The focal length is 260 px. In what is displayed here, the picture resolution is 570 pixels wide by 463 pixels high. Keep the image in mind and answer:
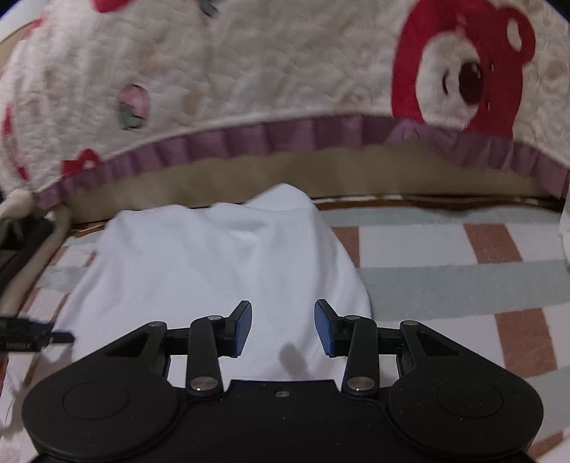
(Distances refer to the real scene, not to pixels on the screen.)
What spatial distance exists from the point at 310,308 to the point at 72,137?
51.5 centimetres

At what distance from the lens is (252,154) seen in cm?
34.2

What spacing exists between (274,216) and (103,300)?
278 millimetres

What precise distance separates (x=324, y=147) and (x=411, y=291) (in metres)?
0.201

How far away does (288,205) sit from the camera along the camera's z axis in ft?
0.988

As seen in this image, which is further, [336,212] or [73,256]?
[73,256]

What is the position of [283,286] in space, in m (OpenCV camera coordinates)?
(0.004, 0.038, 0.260)

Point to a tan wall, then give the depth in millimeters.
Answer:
(356, 171), 334 millimeters

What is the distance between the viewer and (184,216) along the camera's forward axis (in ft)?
1.110

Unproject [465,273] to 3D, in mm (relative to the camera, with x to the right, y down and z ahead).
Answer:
(197, 28, 230)

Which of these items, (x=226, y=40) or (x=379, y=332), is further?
(x=226, y=40)

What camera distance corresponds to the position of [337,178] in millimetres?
350

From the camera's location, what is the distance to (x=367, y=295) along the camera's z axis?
235 mm

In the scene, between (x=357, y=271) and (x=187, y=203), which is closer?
(x=357, y=271)

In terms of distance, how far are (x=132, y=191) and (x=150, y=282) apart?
22.9cm

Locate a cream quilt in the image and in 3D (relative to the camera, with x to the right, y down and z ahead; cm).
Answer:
(267, 64), at (-1.4, -21.1, 25.2)

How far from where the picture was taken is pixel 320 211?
356 millimetres

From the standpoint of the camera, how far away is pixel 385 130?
0.899 feet

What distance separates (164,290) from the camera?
12.01 inches
